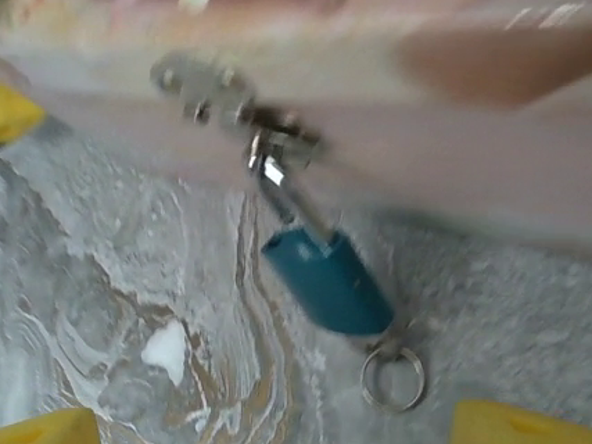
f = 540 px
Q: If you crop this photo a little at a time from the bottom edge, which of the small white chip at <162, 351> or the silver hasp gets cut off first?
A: the small white chip
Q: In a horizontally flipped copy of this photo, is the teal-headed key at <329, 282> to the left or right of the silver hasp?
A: left
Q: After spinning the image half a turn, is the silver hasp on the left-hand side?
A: no
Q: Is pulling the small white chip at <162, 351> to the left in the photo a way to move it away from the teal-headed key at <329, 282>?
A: yes
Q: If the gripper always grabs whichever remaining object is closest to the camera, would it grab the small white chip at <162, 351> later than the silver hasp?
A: yes
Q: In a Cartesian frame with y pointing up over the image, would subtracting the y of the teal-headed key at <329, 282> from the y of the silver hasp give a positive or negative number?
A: positive
